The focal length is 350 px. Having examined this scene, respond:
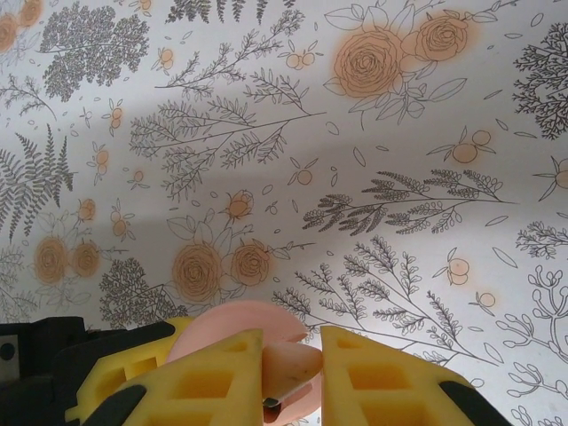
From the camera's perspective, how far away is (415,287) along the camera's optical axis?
0.186 metres

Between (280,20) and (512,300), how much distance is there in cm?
21.6

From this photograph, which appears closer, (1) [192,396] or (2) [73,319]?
(1) [192,396]

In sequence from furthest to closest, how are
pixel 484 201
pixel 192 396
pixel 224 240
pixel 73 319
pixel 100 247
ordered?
pixel 100 247 > pixel 224 240 > pixel 484 201 > pixel 73 319 > pixel 192 396

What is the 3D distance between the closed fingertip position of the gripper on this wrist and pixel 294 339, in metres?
0.011

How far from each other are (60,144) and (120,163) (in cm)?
7.4

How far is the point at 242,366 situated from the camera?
0.070m

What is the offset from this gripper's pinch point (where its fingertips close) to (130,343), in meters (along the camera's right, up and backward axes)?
(-0.054, -0.009, -0.023)

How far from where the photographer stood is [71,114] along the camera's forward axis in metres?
0.296

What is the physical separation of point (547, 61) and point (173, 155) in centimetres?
23.1

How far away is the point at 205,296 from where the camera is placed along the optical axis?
0.232 meters

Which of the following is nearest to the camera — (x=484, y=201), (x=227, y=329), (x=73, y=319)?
(x=227, y=329)

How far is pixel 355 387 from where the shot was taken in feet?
0.235

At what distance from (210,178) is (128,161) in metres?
0.078

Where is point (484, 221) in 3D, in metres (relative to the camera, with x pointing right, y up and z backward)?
(0.102, -0.004, -0.177)

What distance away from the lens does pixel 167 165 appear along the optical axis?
25.4 cm

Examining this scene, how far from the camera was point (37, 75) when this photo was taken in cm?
31.7

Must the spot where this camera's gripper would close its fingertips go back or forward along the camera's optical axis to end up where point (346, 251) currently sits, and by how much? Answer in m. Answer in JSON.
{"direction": "forward", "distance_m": 0.108}

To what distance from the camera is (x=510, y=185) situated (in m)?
0.174

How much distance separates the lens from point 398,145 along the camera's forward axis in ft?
0.642

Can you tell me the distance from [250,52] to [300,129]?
68mm

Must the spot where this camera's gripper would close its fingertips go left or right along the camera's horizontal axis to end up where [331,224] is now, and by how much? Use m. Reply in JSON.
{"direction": "right", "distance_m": 0.025}

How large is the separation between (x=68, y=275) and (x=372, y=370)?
0.942ft

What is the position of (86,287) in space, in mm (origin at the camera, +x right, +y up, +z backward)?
(-159, -59, -272)

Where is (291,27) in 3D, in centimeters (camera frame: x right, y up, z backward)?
(0.3, 12.2, -22.7)

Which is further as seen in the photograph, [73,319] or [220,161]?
[220,161]

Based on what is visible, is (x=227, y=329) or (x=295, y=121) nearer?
(x=227, y=329)
